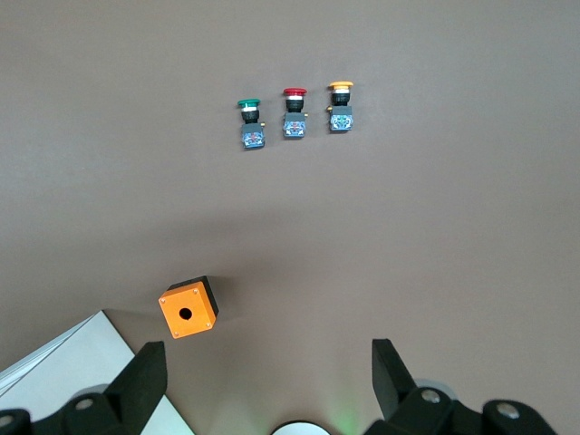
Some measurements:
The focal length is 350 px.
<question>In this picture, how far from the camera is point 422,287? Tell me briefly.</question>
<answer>The depth is 660 millimeters.</answer>
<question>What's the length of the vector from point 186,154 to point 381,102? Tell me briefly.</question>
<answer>Close to 346 millimeters.</answer>
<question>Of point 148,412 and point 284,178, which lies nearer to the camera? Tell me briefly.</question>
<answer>The nearer one is point 148,412.</answer>
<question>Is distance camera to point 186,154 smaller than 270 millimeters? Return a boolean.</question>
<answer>false</answer>
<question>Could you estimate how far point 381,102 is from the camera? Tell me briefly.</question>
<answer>Somewhere near 595 millimeters.</answer>
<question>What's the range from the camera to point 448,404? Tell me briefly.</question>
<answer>100 millimeters.</answer>
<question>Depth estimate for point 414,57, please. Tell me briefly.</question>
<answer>580 millimeters, roughly.</answer>
